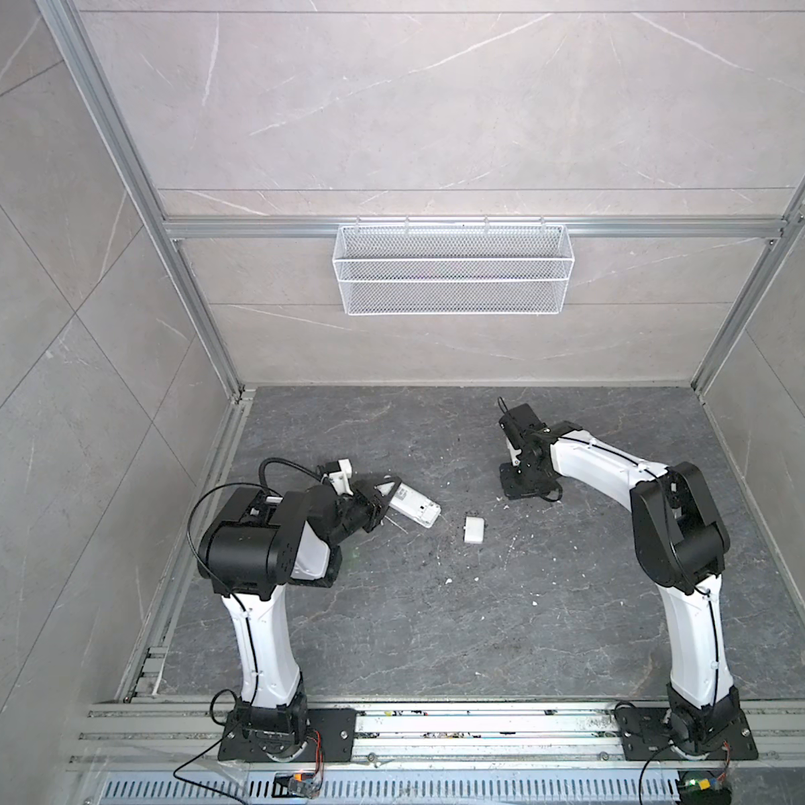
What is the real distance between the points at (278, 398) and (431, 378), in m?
0.383
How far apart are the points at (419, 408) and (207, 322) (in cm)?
51.2
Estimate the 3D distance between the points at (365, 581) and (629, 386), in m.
0.808
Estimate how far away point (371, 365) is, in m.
1.223
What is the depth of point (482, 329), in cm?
113.7
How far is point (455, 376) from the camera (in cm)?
124.7
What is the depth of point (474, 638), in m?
0.844
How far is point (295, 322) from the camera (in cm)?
111.9
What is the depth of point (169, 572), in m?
0.974
